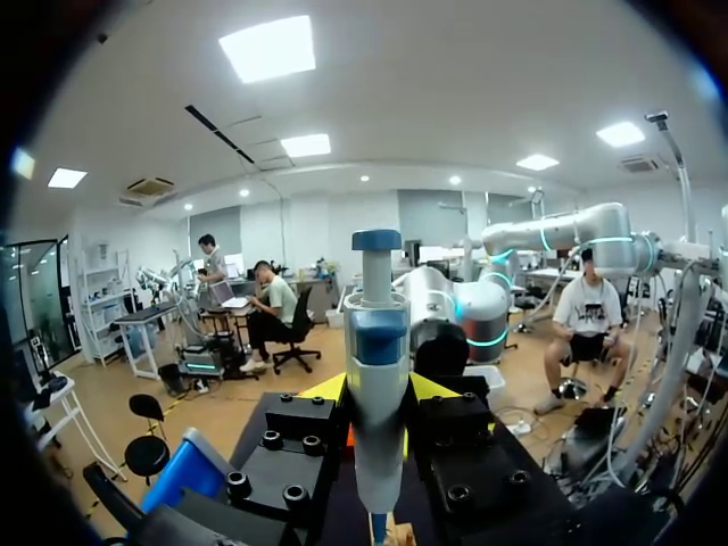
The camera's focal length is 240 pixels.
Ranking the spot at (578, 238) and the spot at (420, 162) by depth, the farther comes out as the spot at (420, 162).
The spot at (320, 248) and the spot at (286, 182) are 1.7 m apart.
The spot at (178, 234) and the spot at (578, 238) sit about 6.9 m from each other.
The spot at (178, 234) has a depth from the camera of 4.5 m.
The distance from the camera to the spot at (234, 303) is 2.2 m.
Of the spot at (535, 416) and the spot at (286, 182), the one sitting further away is the spot at (286, 182).
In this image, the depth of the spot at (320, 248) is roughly 5.1 m.
